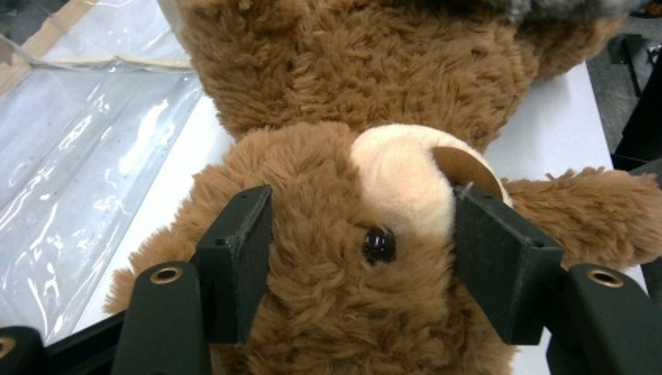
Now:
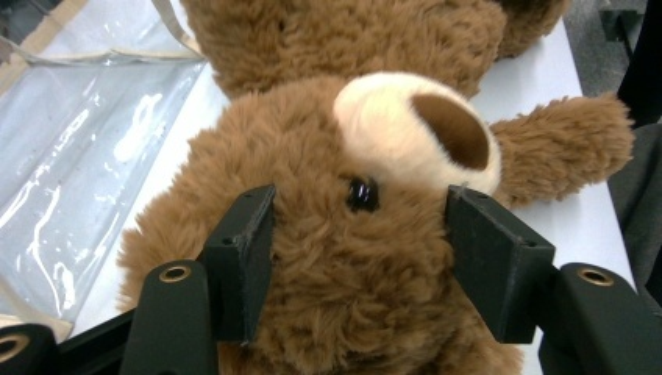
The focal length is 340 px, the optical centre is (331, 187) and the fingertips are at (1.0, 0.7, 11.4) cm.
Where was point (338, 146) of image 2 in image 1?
[356, 194]
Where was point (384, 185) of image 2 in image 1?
[403, 235]
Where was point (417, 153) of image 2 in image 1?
[437, 205]
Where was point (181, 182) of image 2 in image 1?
[187, 219]
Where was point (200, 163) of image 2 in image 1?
[208, 202]
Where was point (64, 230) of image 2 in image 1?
[58, 245]
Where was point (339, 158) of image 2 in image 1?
[356, 206]
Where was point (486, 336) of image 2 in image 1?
out of view
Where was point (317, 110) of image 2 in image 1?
[335, 154]
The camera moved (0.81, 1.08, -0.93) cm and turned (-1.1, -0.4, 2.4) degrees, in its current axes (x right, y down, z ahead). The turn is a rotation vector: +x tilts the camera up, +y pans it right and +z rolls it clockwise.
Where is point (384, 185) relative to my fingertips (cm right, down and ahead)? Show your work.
In image 1: (403, 235)
Lens distortion: small
Corrected for the turn = (403, 235) rotated by (1.1, 0.4, -2.4) degrees = (407, 225)
Parallax in y = 225 − 185 = 40 px
Pixels from centre = 225 − 187 = 38 px
Depth = (focal length × move down − pixels from centre × move ahead) / parallax = (340 × 1.08 − 38 × (-0.93)) / 40 = (367.2 − (-35.34)) / 40 = 402.54 / 40 = 10.1 cm
Right of the camera = (x − centre x) × depth / focal length = (384 − 331) × 10.1 / 340 = 1.6 cm
Down from the camera = (y − centre y) × depth / focal length = (185 − 187) × 10.1 / 340 = -0.1 cm
Offset = (right, down, depth) − fingertips = (1.6, -0.1, 10.1) − (1.0, 0.7, 11.4) = (0.6, -0.8, -1.3) cm
Between the fingers? maybe
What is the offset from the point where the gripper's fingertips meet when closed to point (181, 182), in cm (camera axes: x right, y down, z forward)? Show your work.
In image 1: (187, 219)
Lens distortion: small
Corrected for the turn = (187, 219) rotated by (1.1, 0.4, -2.4) degrees = (191, 218)
Parallax in y = 218 − 182 = 36 px
Pixels from centre = 218 − 187 = 31 px
Depth = (focal length × move down − pixels from centre × move ahead) / parallax = (340 × 1.08 − 31 × (-0.93)) / 36 = (367.2 − (-28.83)) / 36 = 396.03 / 36 = 11.0 cm
Right of the camera = (x − centre x) × depth / focal length = (181 − 331) × 11.0 / 340 = -4.9 cm
Down from the camera = (y − centre y) × depth / focal length = (182 − 187) × 11.0 / 340 = -0.2 cm
Offset = (right, down, depth) − fingertips = (-4.9, -0.2, 11.0) − (1.0, 0.7, 11.4) = (-5.9, -0.9, -0.4) cm
Between the fingers? no
